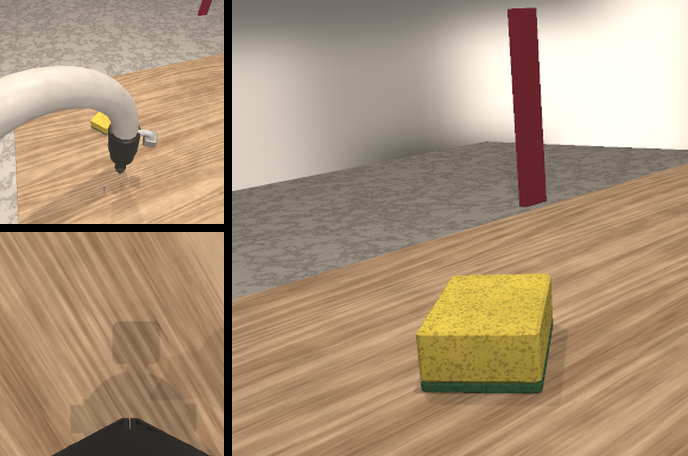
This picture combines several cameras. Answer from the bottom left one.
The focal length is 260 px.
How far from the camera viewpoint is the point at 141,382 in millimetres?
195

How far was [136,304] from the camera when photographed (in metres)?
0.192

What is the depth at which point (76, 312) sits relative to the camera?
0.638 ft

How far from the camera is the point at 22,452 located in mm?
202

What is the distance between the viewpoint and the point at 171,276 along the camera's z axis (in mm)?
190

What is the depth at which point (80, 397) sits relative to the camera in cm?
19.8

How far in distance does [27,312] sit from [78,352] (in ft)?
0.154

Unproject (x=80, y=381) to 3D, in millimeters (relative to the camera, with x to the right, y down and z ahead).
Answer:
(-23, 28, 197)

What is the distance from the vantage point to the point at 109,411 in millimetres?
197

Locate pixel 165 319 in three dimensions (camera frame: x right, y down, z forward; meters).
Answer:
(0.040, -0.018, 0.192)

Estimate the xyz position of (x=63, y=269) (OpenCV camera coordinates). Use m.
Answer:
(-0.035, -0.054, 0.193)

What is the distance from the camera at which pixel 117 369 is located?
19.5 centimetres

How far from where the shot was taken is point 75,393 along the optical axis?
0.649 feet
